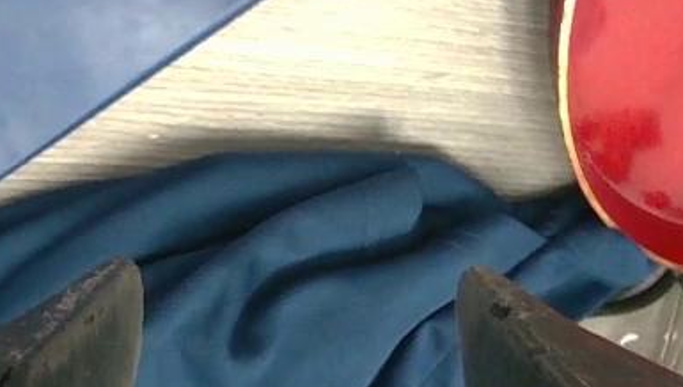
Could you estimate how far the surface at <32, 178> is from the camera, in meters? 0.264 meters
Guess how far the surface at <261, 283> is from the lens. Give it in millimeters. 271 millimeters
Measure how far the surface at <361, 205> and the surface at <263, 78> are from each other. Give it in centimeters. 5.5 centimeters
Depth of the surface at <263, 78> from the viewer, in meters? 0.264 meters
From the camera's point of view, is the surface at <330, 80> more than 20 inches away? nope
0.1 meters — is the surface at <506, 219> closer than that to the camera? nope
